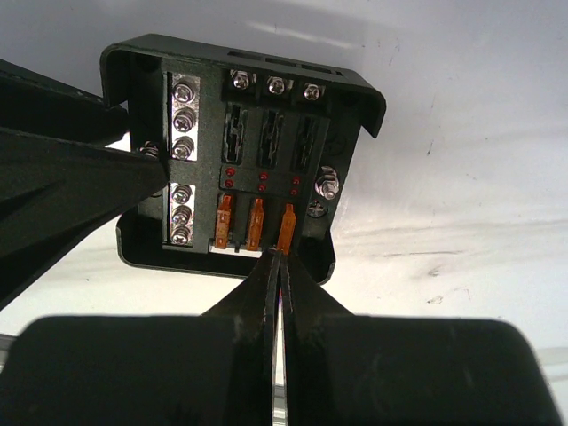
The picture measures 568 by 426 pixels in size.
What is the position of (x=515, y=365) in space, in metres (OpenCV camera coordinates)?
(0.021, 0.014, 0.031)

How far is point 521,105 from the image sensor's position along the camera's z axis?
142 mm

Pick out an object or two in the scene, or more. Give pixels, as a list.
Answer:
- fuse box (266, 80)

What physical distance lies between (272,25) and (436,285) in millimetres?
162

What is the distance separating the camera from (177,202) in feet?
0.42

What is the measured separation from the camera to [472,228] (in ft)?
0.58

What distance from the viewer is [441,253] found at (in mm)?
187

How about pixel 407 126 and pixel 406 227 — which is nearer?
pixel 407 126

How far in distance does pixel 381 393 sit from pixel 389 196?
0.470 ft

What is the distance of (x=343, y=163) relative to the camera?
135 mm

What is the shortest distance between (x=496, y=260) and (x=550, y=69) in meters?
0.10

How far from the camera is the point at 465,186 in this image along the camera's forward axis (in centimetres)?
16.4

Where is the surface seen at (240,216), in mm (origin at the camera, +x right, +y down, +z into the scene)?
(-18, 0, 137)

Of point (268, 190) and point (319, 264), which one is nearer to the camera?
point (268, 190)

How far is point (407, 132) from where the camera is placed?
14.7 cm

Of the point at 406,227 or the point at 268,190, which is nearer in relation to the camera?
the point at 268,190

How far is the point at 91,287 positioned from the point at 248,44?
0.501 feet

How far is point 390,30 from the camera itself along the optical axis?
4.91 inches
